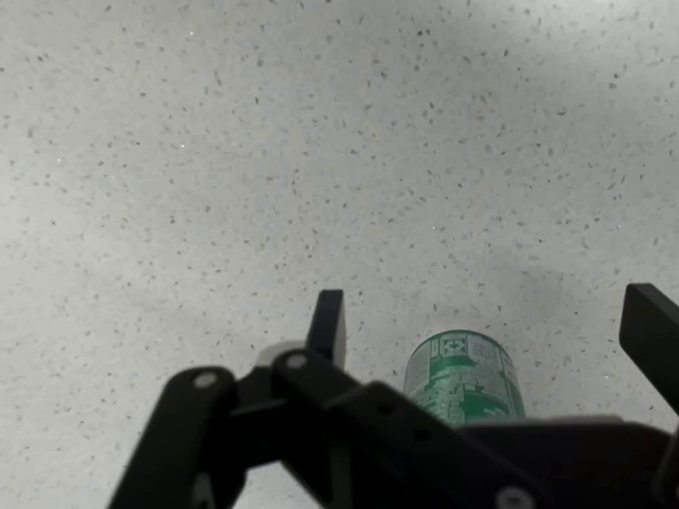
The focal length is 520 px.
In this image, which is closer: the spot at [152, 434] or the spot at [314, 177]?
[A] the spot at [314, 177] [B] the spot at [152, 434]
B
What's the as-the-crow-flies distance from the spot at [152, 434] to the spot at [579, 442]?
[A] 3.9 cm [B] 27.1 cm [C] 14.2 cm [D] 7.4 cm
D
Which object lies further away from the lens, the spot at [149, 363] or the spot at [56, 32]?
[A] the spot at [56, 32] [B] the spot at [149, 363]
B
